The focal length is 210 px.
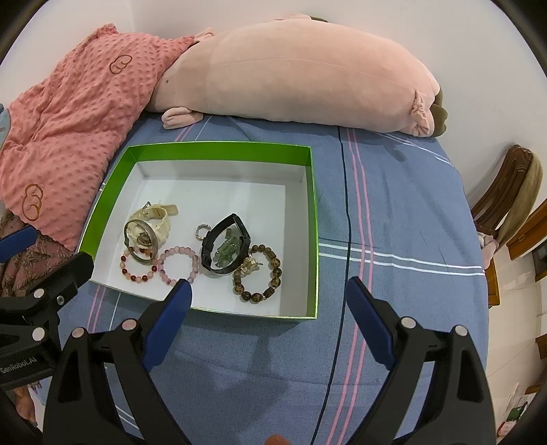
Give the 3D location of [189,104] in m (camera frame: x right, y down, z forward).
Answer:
(-0.167, -0.247, 0.364)

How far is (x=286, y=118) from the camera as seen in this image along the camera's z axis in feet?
1.22

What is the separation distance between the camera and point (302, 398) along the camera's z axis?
17.7 centimetres

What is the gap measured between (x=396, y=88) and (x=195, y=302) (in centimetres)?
47.4

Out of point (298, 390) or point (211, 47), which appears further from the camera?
point (211, 47)

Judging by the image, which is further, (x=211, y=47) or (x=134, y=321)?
(x=211, y=47)

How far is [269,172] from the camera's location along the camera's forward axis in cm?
30.1

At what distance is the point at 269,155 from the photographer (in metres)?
0.27

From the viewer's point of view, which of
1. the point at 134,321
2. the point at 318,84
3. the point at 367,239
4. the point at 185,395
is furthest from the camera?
the point at 318,84

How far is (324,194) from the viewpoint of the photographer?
0.31 metres

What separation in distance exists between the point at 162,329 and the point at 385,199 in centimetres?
34.8

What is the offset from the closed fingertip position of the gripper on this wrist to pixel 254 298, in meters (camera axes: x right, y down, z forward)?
(-0.019, 0.047, 0.098)

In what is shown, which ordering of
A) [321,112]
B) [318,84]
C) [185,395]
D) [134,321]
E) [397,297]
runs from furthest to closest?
[321,112], [318,84], [397,297], [185,395], [134,321]

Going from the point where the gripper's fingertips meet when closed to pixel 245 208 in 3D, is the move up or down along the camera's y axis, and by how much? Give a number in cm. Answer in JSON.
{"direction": "up", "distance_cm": 5.8}

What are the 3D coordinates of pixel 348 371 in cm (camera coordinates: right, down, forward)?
(9.2, 17.4, 19.2)

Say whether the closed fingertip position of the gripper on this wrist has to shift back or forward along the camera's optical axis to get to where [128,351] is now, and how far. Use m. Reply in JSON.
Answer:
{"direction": "back", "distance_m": 0.076}

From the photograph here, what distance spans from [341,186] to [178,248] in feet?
0.84

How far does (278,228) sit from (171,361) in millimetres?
222

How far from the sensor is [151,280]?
23.6cm

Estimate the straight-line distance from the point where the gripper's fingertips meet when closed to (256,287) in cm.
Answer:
11.9

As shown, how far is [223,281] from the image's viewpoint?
9.56 inches

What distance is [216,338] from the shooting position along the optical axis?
0.691ft

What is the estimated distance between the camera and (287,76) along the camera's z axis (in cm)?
29.9

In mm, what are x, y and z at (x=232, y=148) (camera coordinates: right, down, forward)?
(-50, -99, 265)

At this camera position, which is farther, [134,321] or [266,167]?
[266,167]

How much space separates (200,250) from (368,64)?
416 millimetres

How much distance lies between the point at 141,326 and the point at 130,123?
451 mm
